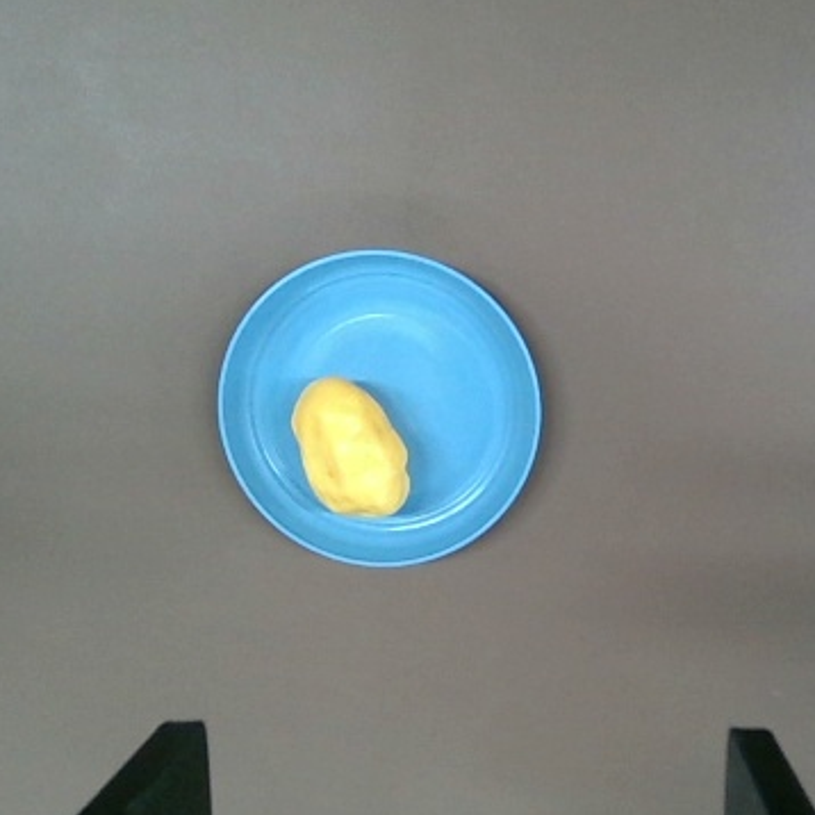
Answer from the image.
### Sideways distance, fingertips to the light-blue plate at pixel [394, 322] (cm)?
7.2cm left.

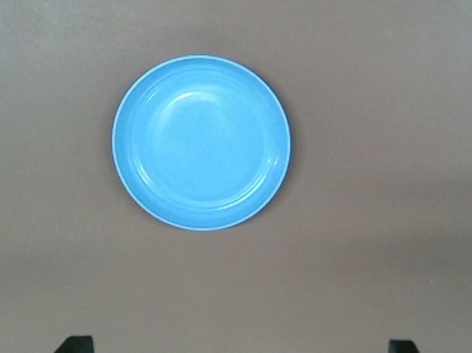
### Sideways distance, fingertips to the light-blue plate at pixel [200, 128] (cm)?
7.5cm left.

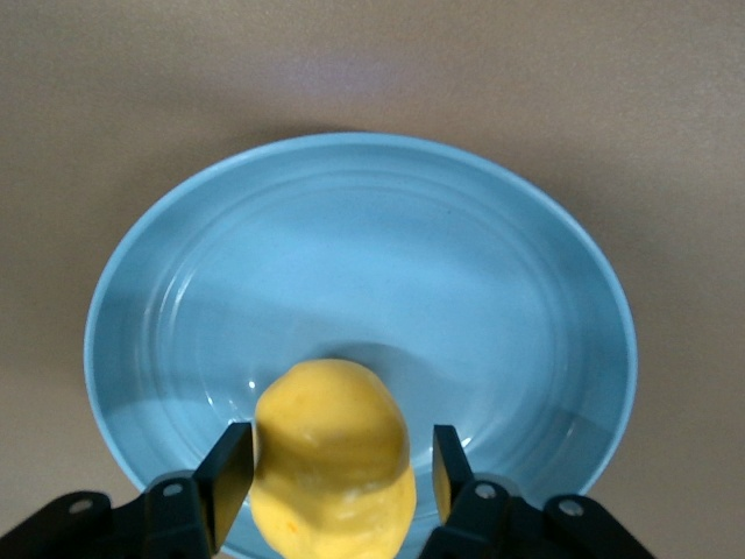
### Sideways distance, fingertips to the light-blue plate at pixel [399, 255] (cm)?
2.0cm right.

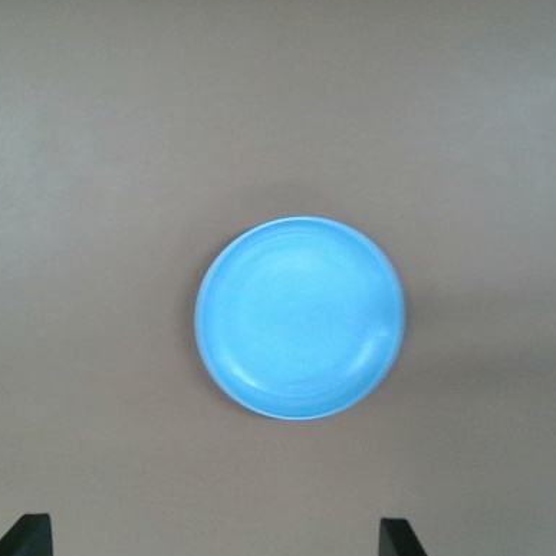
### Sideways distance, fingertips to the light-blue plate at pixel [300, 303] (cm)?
5.7cm right.

